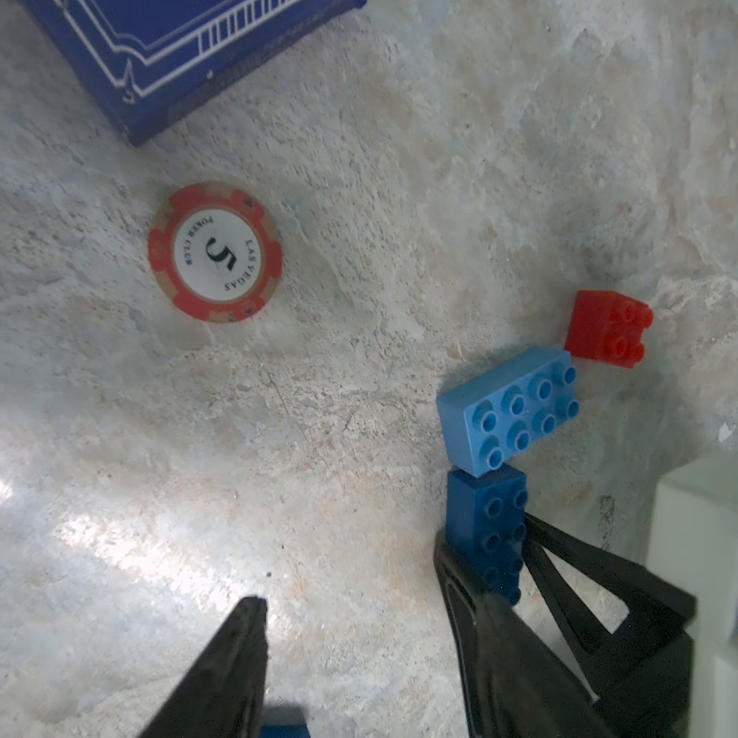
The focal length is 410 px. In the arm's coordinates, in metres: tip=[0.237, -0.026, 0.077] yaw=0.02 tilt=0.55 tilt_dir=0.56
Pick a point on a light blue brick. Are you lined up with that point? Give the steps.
Light blue brick: pixel (502, 411)
Going straight down, the gripper lands at: (283, 485)
Error right in the image ≈ 0.090 m
Error up in the image ≈ 0.020 m
Image right, in the arm's axes = (cos(yaw), sin(yaw)) = (cos(0.02), sin(0.02)) = (1.000, 0.020)
Image up, in the arm's axes = (-sin(yaw), cos(yaw)) = (-0.020, 1.000)
Move = error right × image right + error up × image up = 0.090 × (1.000, 0.020) + 0.020 × (-0.020, 1.000) = (0.090, 0.022) m
Goal = tip + move = (0.237, -0.026) + (0.090, 0.022) = (0.327, -0.004) m
Length of the move = √(0.090² + 0.022²) = 0.093 m
Lined up (within 0.02 m)? 0.093 ≥ 0.02, so no
